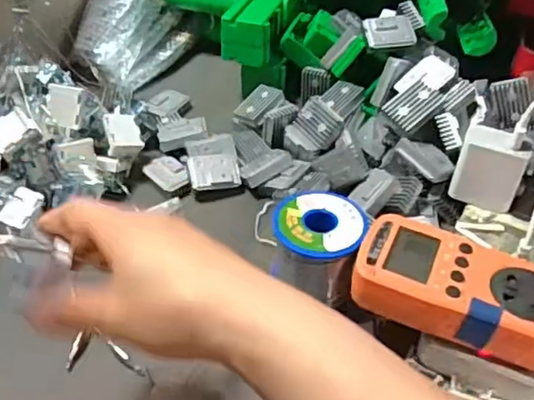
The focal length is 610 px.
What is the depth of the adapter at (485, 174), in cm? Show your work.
Endpoints: (503, 130), (478, 207)
True size ≈ 6.3 cm
Size in pixels = √((503 − 478)² + (207 − 130)²) = 81 px
Distance = focal length × true size ÷ size in pixels = 610 × 6.3 ÷ 81 = 47.4 cm
